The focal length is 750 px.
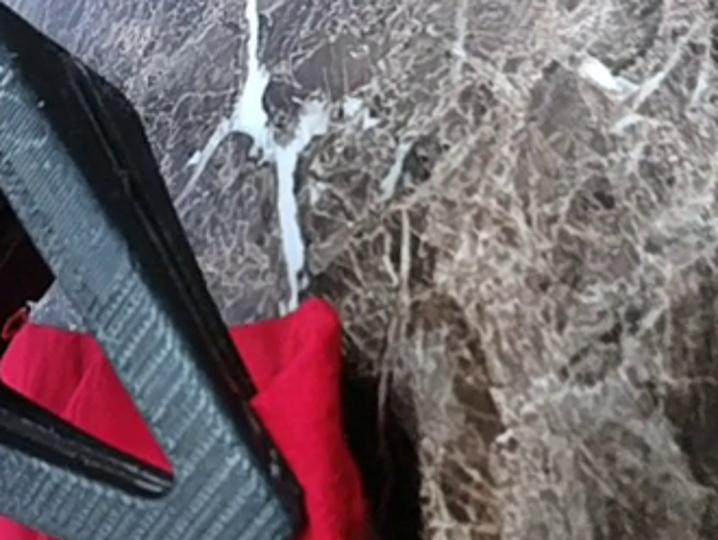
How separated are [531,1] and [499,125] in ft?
0.08

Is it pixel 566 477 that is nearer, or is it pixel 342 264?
pixel 566 477

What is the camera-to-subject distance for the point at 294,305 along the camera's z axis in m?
0.15

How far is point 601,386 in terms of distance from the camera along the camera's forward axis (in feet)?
0.32

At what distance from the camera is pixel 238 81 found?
0.19 m

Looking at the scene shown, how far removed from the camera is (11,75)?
0.08 metres

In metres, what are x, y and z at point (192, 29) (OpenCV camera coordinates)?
(-0.050, -0.073, 0.216)

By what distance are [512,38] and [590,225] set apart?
4.0cm

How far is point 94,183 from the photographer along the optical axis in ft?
0.27

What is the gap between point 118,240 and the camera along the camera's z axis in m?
0.08

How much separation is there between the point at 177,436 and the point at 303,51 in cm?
11.3

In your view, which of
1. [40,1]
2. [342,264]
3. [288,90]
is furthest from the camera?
[40,1]

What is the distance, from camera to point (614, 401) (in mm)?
96

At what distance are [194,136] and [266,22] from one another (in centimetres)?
3.6

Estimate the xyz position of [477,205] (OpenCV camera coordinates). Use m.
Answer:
(0.020, -0.011, 0.122)

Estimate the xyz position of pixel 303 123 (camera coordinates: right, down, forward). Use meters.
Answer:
(-0.012, -0.032, 0.162)

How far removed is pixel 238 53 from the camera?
191 mm

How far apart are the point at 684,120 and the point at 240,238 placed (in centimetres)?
10.1

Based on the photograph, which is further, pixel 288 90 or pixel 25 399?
pixel 288 90

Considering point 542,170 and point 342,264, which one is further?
point 342,264

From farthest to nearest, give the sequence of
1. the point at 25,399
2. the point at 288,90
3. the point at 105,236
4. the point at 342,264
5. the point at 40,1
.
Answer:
the point at 40,1
the point at 288,90
the point at 342,264
the point at 25,399
the point at 105,236

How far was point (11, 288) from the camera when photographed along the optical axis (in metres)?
0.11

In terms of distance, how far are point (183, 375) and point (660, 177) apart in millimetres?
70
